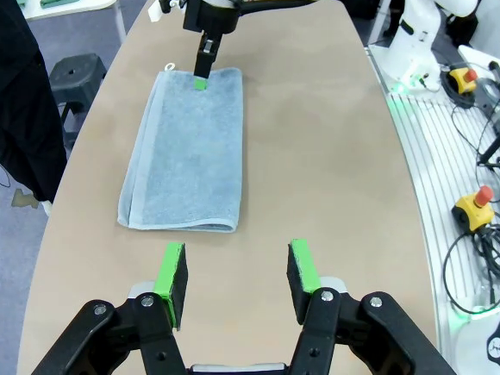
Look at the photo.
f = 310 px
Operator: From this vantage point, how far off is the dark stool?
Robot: 133 centimetres
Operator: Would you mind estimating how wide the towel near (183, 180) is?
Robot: 18 centimetres
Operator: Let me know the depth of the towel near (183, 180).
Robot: 48 centimetres
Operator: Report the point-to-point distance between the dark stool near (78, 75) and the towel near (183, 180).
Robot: 120 centimetres
